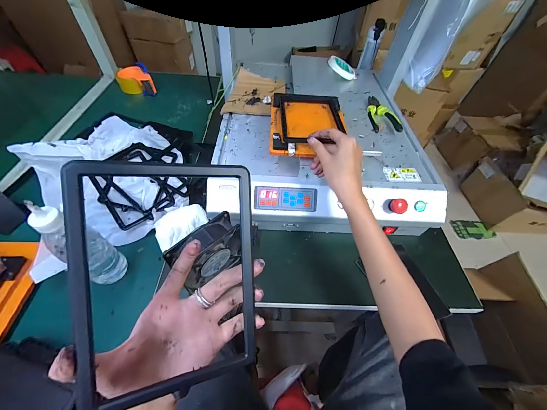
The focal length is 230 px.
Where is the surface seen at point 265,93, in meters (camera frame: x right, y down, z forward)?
(-0.022, -0.298, 0.617)

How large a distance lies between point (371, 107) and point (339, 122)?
19.6 cm

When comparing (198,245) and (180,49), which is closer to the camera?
(198,245)

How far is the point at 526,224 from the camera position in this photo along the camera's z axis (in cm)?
136.4

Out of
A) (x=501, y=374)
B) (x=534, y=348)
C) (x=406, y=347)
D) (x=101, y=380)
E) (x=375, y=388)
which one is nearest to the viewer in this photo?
(x=101, y=380)

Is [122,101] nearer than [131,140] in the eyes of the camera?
No

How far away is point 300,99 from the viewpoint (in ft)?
1.715

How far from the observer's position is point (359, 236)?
342 millimetres

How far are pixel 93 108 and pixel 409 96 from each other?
1640 millimetres

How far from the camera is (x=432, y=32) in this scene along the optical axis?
55.9 cm

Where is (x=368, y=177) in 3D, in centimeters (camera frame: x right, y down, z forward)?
(18.6, -5.3, 45.0)

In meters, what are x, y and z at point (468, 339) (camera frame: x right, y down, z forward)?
(0.704, 0.488, 0.835)

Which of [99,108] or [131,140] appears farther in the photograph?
[99,108]

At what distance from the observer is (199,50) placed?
1903mm

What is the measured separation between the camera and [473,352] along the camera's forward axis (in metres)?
0.819

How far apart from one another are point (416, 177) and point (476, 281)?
24.27 inches

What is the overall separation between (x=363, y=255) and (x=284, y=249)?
176 millimetres

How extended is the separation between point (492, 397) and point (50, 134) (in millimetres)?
1247

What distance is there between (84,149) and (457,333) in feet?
4.309

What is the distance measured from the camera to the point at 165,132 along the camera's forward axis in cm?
65.4

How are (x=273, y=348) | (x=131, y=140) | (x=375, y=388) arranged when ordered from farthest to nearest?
(x=273, y=348) > (x=131, y=140) > (x=375, y=388)

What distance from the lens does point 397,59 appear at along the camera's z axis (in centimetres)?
64.1

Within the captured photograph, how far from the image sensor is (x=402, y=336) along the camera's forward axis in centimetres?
30.3
